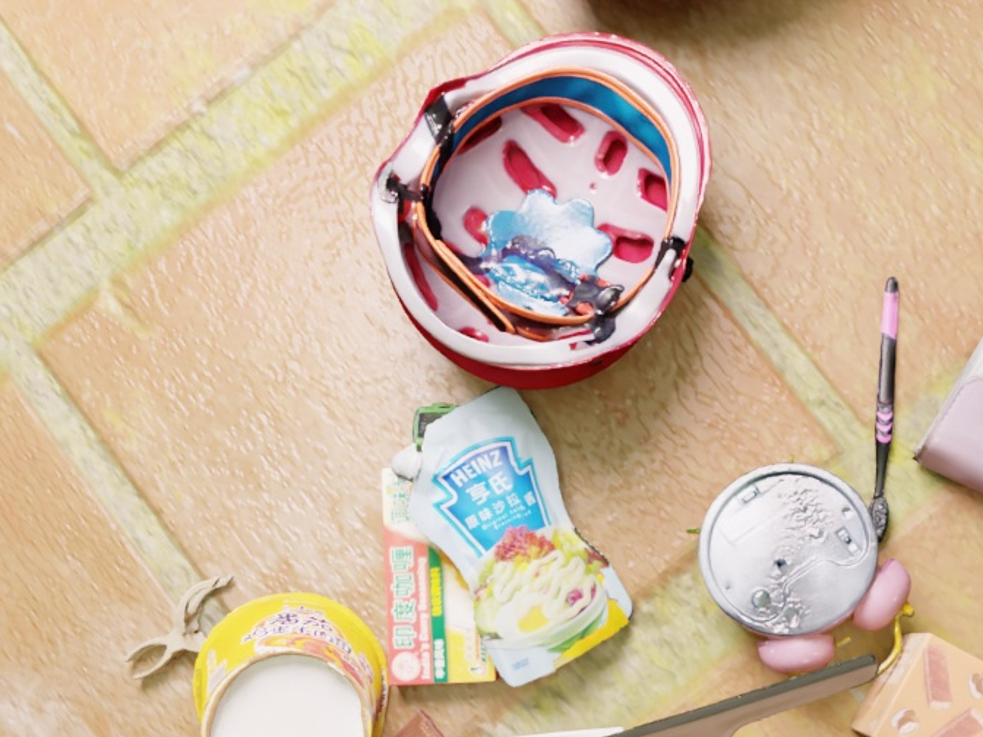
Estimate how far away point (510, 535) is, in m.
0.909
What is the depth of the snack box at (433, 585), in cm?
95.8
